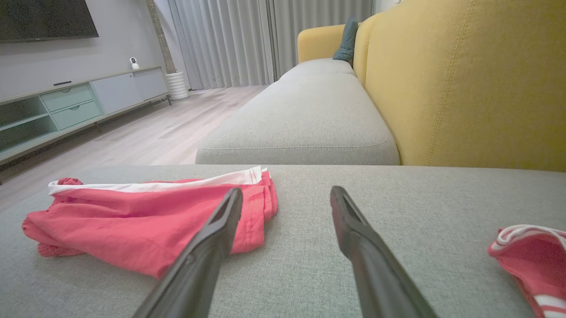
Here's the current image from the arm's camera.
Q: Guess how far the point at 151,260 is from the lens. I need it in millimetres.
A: about 189mm
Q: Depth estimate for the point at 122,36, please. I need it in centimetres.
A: about 256.5cm
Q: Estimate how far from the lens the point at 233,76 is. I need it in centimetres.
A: about 368.1cm
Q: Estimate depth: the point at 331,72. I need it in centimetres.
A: about 141.4cm
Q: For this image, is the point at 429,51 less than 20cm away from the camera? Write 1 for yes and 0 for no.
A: 0
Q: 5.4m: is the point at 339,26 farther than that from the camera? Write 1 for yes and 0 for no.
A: 0
